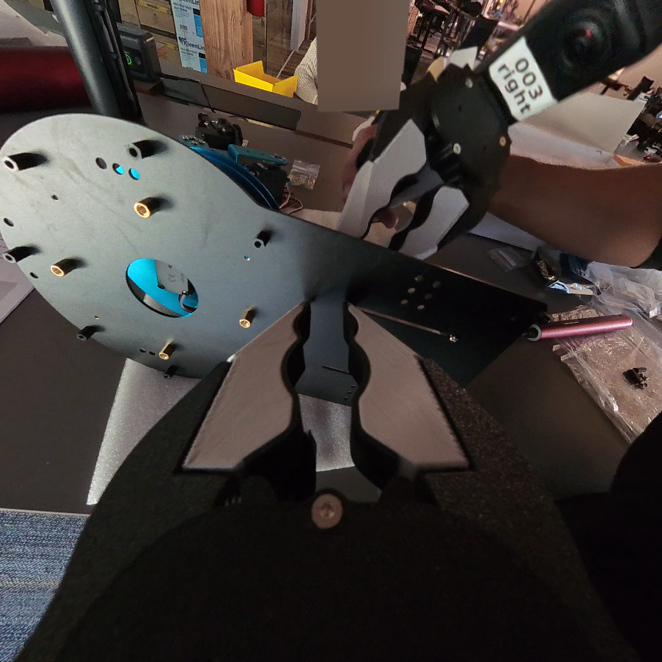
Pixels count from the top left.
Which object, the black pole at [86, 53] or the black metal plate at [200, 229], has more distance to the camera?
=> the black pole
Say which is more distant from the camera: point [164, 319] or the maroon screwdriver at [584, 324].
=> the maroon screwdriver at [584, 324]
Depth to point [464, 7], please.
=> 4.815 m
